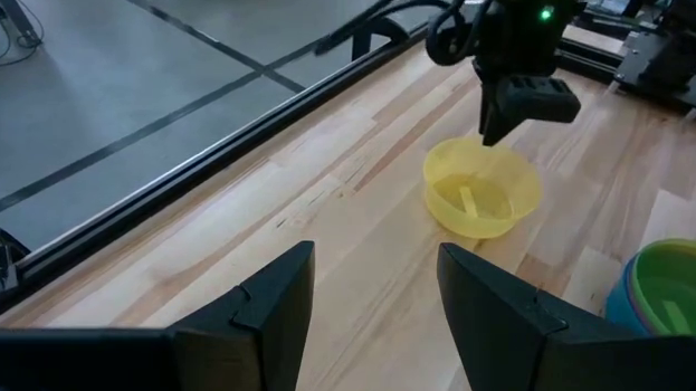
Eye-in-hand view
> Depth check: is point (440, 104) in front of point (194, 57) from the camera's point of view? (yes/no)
Yes
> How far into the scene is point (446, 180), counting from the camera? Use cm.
Roughly 41.2 cm
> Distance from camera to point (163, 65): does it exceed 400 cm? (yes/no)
No
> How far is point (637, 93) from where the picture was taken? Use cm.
Roughly 54.1 cm
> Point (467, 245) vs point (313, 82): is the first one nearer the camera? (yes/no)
Yes
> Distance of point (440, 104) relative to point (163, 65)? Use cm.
Roughly 218.9 cm
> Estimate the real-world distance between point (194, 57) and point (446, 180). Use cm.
Roughly 229.4 cm
